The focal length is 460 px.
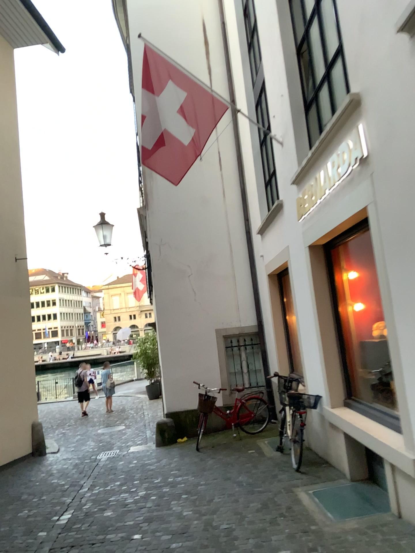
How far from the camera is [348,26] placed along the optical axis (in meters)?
3.72

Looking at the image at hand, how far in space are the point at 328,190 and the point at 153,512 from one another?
3.68 meters

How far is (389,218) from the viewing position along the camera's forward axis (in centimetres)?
336

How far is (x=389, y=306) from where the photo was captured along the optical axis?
11.3ft

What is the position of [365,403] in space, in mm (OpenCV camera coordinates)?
(1548, 1302, 4492)

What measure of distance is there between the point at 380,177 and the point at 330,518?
9.39 feet

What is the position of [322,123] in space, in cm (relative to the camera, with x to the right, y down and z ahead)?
(124, -158, 493)

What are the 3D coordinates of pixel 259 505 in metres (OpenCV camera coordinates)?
(0.51, 2.28, 4.47)

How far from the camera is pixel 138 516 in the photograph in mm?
4688

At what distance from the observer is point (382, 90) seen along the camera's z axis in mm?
3156

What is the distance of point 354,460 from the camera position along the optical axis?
4586mm

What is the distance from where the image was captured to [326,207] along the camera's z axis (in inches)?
176

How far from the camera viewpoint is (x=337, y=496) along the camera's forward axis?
4316mm

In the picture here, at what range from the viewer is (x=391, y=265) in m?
3.39
